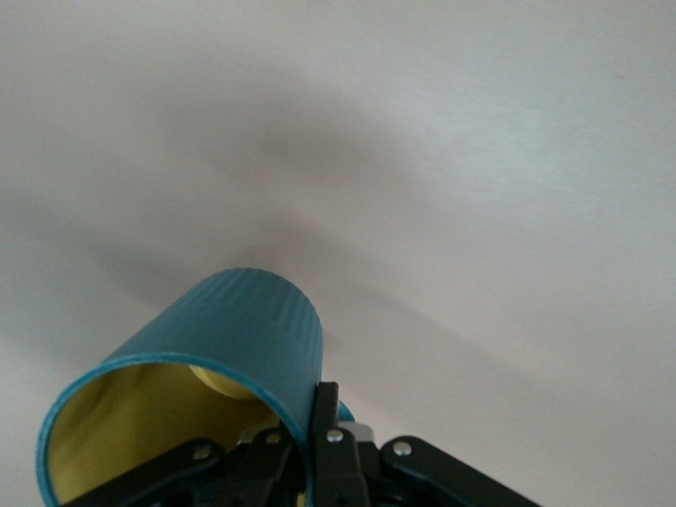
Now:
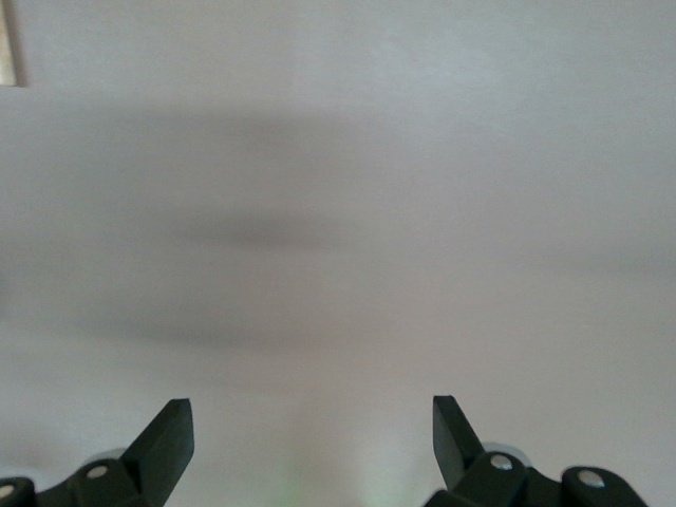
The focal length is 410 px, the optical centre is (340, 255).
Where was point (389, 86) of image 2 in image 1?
[487, 54]
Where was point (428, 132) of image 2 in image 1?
[513, 160]
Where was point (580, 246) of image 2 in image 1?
[651, 431]
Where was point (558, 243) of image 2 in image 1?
[621, 412]
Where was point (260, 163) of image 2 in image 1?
[223, 88]
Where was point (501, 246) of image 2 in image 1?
[536, 381]
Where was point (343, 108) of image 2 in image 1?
[397, 58]
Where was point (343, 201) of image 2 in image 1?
[331, 210]
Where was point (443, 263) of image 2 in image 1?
[439, 369]
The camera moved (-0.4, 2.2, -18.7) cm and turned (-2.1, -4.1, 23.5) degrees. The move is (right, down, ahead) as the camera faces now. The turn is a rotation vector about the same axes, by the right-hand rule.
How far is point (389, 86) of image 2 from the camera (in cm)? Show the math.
In image 1: (487, 54)
Lens distortion: small
With the camera's turn undone = (487, 54) rotated by (2.1, 4.1, -23.5) degrees = (423, -19)
Disparity in y = -19 - 86 = -105 px
Pixels from centre = -19 - 255 = -274 px
Depth = (focal length · move down - pixels from centre · move ahead) / disparity = (410 · 2.2 - (-274) · (-18.7)) / (-105) = (902 - 5123.8) / (-105) = -4221.8 / (-105) = 40.2 cm
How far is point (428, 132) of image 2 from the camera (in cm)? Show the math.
In image 1: (513, 160)
Lens distortion: small
With the camera's turn undone = (513, 160) rotated by (2.1, 4.1, -23.5) degrees = (492, 71)
Disparity in x = 492 - 428 = 64 px
Pixels from centre = 492 - 340 = 152 px
Depth = (focal length · move right - pixels from centre · move ahead) / disparity = (410 · (-0.4) - 152 · (-18.7)) / 64 = (-164 - (-2842.4)) / 64 = 2678.4 / 64 = 41.9 cm
